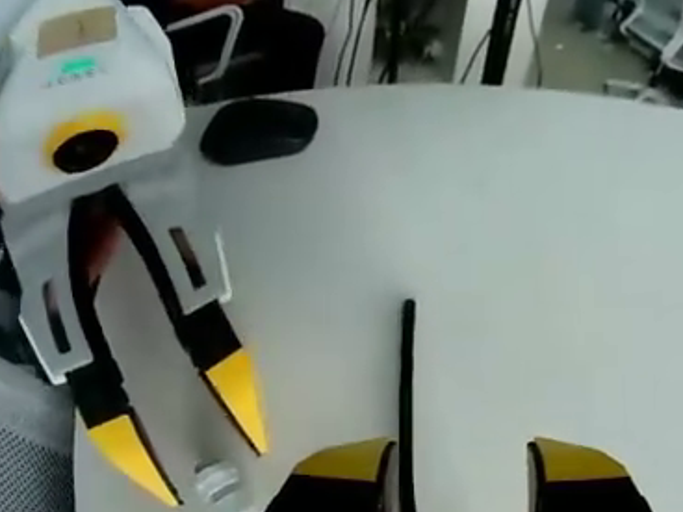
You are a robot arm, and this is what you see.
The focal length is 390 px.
Question: Need the camera-distance difference: the spot at pixel (273,193) minus the spot at pixel (347,396). Use centimetres. No need to be exact. Don't use digits.
Answer: Ten centimetres

Question: Would you say the spot at pixel (631,91) is behind the spot at pixel (635,323), depth-wise, from the camera's view? Reply YES or NO.
Answer: YES

Question: Depth of the spot at pixel (461,344) from the viewer in centimetres? No need to be exact. Don't use digits.
Answer: Twenty centimetres

Question: What distance is the spot at pixel (347,368) from the camera at in centimetres? No need to be exact. Don't use digits.
Answer: Nineteen centimetres

Question: What is the depth value of the spot at pixel (600,308) in centimetres? No need to be exact. Don't use digits.
Answer: Twenty centimetres

